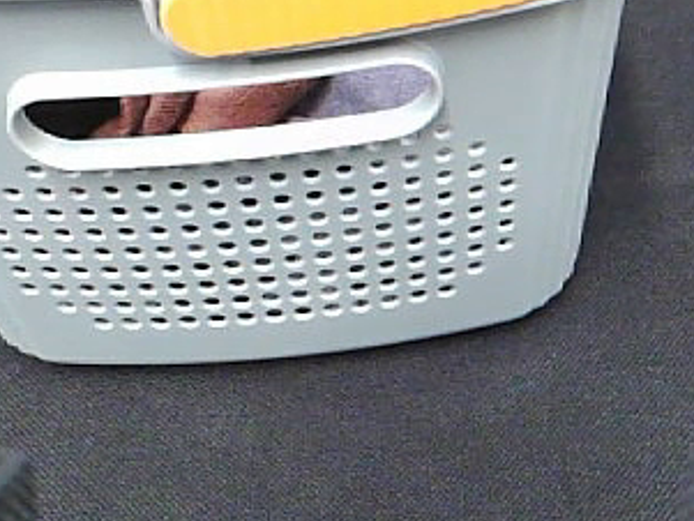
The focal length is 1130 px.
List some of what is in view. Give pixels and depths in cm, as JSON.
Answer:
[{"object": "grey basket", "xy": [287, 224], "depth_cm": 35.8}]

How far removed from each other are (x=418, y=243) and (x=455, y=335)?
0.216ft

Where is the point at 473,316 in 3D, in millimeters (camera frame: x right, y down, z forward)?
(46, 21, 416)

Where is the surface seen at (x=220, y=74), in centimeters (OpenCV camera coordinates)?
(-3.4, -5.0, 30.3)

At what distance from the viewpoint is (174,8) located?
28.2 centimetres

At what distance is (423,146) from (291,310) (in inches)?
3.54

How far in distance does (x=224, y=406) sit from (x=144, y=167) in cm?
12.1

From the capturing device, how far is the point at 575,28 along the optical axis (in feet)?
1.027

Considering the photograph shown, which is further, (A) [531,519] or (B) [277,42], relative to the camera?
(A) [531,519]

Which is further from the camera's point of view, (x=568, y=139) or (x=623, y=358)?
(x=623, y=358)

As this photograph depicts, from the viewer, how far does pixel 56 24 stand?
29.1 centimetres

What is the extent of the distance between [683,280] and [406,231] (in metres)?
0.129

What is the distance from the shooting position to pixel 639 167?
47.3cm

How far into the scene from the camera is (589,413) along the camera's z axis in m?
0.403

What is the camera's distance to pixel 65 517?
1.295 ft

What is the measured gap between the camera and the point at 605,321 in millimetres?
427

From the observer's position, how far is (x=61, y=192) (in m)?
0.344
